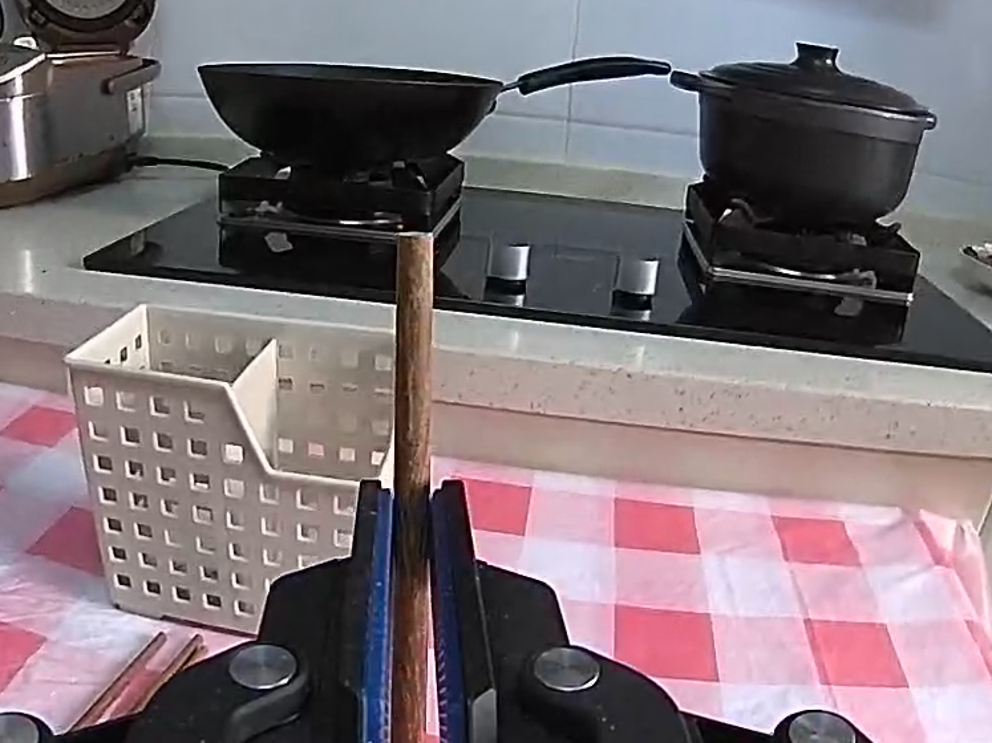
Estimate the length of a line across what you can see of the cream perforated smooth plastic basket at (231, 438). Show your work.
Real size ≈ 16.0 cm
Edges: (207, 624), (239, 319)
Size in the image = √((239 - 207)² + (624 - 319)²) = 307 px
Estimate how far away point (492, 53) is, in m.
1.05
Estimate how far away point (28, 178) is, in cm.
86.1
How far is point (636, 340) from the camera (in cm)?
56.6
